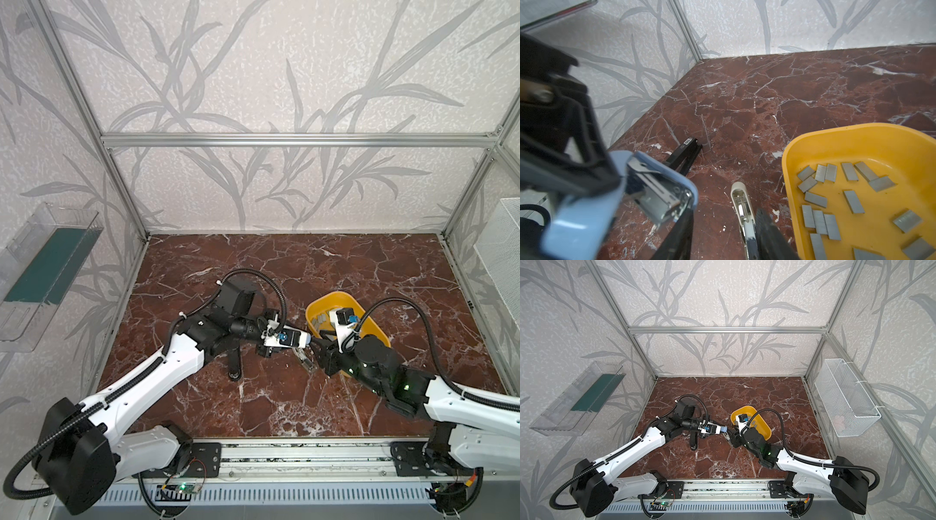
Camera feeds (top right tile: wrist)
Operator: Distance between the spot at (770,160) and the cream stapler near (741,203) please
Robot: The distance is about 4.4 in.
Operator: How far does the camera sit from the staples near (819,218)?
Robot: Approximately 7.9 in.
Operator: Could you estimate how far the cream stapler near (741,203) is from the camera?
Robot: The depth is 8.2 in.
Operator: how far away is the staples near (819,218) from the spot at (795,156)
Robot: Close to 3.3 in.
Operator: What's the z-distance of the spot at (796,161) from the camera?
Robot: Its depth is about 9.5 in.
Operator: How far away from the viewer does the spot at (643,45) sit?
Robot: Roughly 23.9 in.
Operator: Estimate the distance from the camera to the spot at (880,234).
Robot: I'd say 6.9 in.
